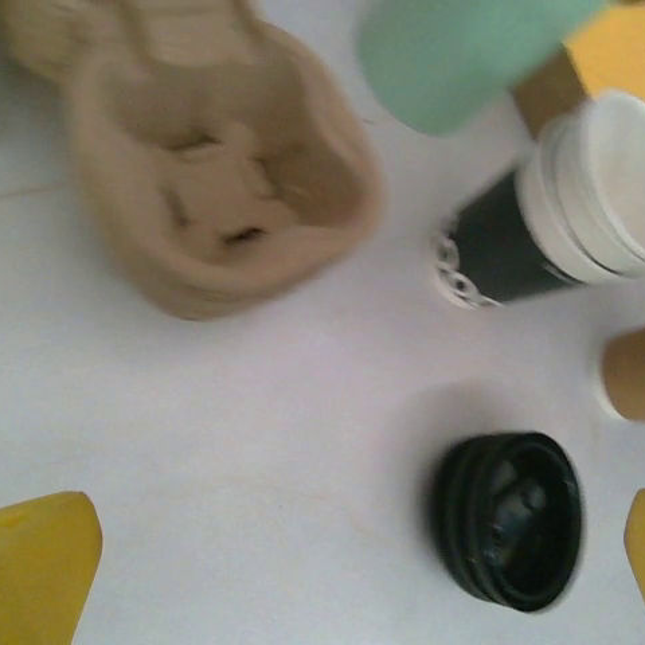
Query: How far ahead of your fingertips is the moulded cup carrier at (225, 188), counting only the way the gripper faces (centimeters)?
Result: Roughly 16.2 centimeters
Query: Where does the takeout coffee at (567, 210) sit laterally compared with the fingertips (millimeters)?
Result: Right: 94 millimeters
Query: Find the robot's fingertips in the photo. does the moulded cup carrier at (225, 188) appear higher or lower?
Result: Higher
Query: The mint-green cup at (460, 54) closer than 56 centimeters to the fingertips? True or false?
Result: True
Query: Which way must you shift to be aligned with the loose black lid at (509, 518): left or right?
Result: Right
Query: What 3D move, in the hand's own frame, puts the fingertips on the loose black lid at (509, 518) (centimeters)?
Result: Right: 8.2 centimeters / down: 14.7 centimeters / forward: 14.2 centimeters
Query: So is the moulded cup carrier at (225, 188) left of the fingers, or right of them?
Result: Left
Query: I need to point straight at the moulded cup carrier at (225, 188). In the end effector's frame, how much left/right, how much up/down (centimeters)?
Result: Left: 5.8 centimeters / up: 2.5 centimeters
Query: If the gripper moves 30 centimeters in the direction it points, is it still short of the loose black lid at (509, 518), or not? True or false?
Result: False
